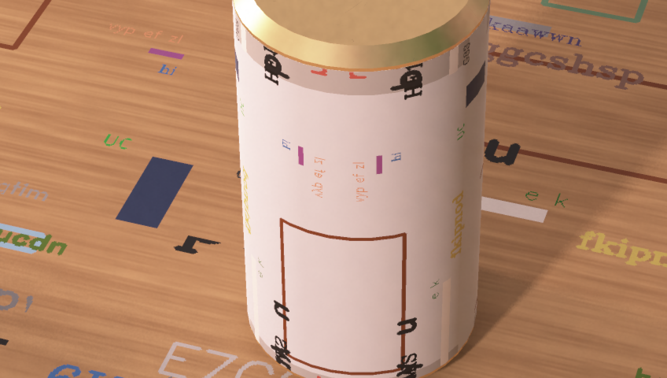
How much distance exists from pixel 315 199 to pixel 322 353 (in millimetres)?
56

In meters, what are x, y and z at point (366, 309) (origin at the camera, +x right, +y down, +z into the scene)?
(0.009, 0.032, 0.613)

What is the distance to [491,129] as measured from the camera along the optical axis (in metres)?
0.725

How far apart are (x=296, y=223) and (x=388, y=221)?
0.081 feet

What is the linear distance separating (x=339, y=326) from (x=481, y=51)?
8.9 centimetres

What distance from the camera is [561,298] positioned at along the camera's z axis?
0.667 m

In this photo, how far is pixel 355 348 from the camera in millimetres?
623

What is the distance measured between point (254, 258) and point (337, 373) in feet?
0.129

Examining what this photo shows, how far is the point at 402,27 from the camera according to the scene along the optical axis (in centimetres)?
56.4

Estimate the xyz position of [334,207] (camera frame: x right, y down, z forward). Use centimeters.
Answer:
(0.0, 0.5, 59.0)

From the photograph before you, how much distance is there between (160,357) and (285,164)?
90 millimetres

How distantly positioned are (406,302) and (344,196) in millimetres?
43

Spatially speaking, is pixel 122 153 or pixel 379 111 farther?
pixel 122 153

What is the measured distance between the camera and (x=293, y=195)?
593mm

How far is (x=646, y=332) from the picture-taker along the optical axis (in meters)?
0.656

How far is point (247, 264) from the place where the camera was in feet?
2.088

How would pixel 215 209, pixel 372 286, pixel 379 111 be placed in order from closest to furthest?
pixel 379 111
pixel 372 286
pixel 215 209

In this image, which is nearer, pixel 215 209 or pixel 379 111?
pixel 379 111

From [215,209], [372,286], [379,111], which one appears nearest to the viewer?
[379,111]

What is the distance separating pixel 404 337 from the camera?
0.623m

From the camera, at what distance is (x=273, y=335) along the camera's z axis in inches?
25.04

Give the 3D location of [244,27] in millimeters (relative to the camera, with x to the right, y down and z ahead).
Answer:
(-22, -41, 573)
